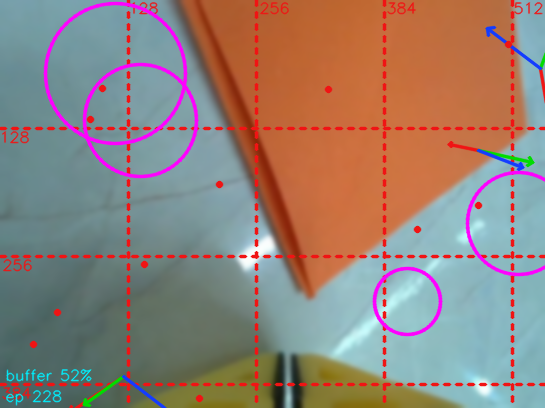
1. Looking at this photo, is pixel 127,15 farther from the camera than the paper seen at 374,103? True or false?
False.
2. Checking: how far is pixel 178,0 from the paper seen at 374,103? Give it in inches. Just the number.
1.9
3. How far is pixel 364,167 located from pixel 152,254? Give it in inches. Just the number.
2.1
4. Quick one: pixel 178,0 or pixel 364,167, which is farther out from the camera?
pixel 364,167
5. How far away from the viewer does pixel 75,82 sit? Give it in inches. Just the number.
2.6
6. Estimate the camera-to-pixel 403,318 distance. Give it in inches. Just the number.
4.5
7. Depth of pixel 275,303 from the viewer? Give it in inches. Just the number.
3.6
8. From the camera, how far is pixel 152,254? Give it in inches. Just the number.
3.0
